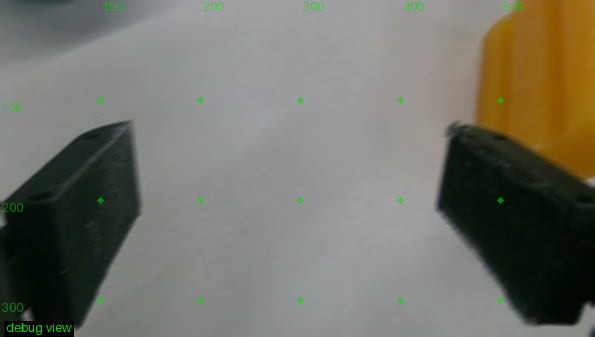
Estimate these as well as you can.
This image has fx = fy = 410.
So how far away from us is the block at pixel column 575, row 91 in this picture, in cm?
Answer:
15.9 cm
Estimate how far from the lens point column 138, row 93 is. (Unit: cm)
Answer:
18.1 cm
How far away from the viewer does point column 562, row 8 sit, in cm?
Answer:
18.5 cm
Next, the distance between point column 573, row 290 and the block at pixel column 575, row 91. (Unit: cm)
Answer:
11.0 cm
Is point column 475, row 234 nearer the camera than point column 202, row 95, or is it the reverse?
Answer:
point column 475, row 234
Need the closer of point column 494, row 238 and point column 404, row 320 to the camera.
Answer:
point column 494, row 238
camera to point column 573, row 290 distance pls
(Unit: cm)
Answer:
7.8 cm
